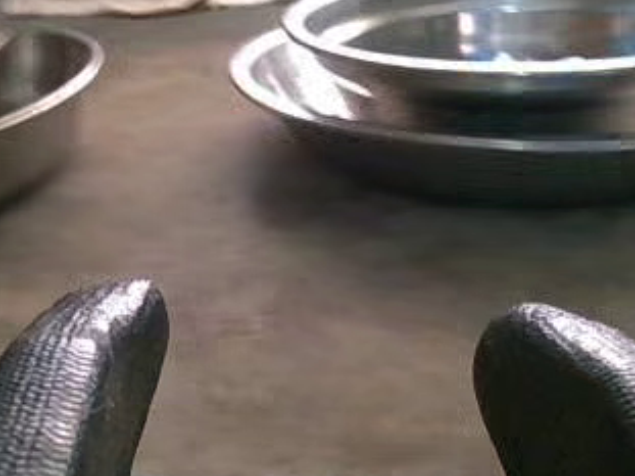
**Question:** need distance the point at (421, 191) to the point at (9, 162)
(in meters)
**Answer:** A straight line from the point at (421, 191) to the point at (9, 162) would be 0.121 m long.

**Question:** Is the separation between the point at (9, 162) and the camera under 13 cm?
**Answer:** No.

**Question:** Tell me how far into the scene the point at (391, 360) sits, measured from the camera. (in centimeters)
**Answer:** The estimated depth of the point at (391, 360) from the camera is 17.4 cm.

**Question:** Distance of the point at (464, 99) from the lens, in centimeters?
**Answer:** From the viewpoint of this photo, the point at (464, 99) is 21.2 cm away.

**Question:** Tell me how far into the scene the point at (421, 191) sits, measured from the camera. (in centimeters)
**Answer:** In camera coordinates, the point at (421, 191) has a depth of 24.3 cm.

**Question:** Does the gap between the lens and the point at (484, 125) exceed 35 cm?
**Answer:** No.

